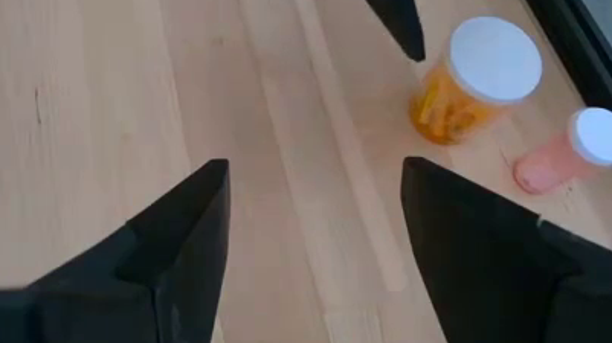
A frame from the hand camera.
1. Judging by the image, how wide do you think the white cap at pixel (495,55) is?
1.7 inches
